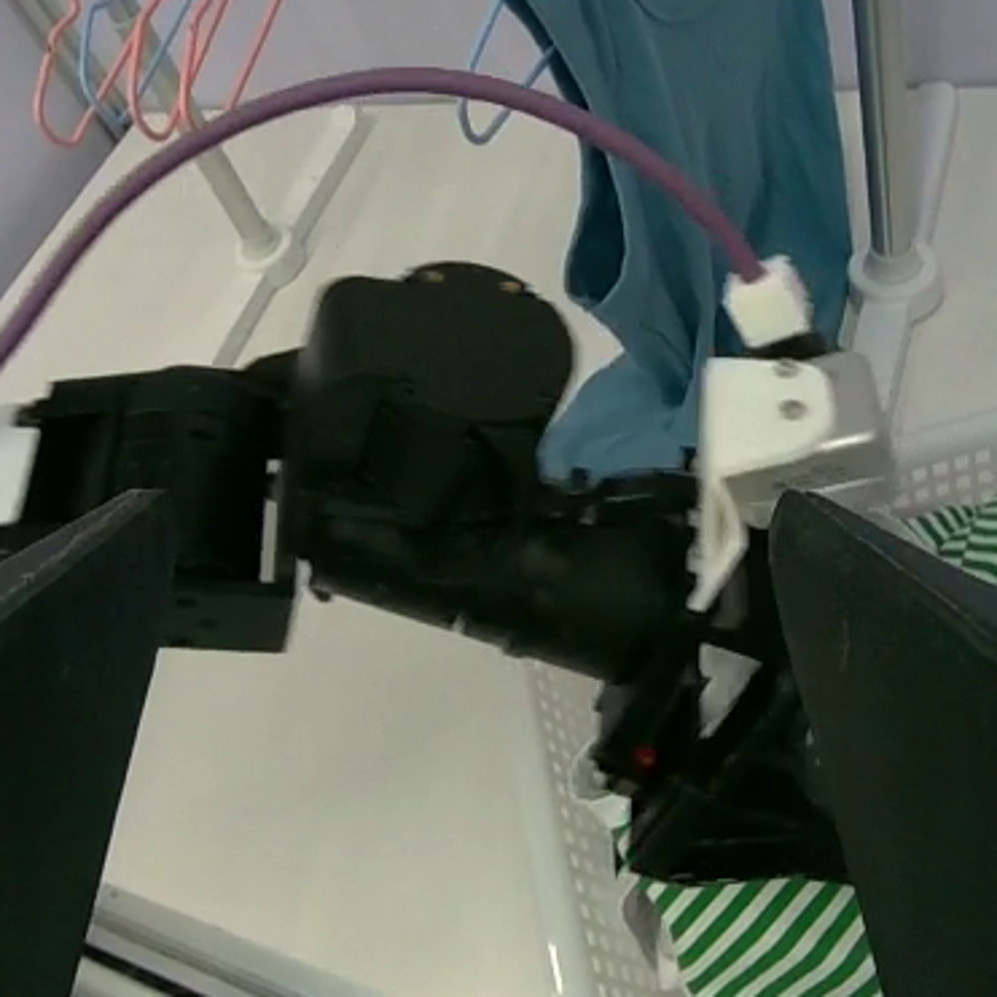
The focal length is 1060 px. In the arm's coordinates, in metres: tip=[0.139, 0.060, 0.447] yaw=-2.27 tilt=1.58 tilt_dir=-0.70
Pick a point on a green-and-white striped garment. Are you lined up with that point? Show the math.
Green-and-white striped garment: pixel (759, 947)
Where the gripper would land if lowered straight down: (752, 973)
Error right in the picture ≈ 0.004 m
Error up in the picture ≈ 0.007 m
Picture right, in the arm's axes = (cos(yaw), sin(yaw)) = (cos(-2.27), sin(-2.27)) = (-0.644, -0.765)
Picture up, in the arm's axes = (-sin(yaw), cos(yaw)) = (0.765, -0.644)
Move = error right × picture right + error up × picture up = 0.004 × (-0.644, -0.765) + 0.007 × (0.765, -0.644) = (0.003, -0.008) m
Goal = tip + move = (0.139, 0.060) + (0.003, -0.008) = (0.142, 0.052) m
Distance to move = √(0.003² + (-0.008)²) = 0.009 m
Lined up (within 0.02 m)? 0.009 < 0.02, so yes
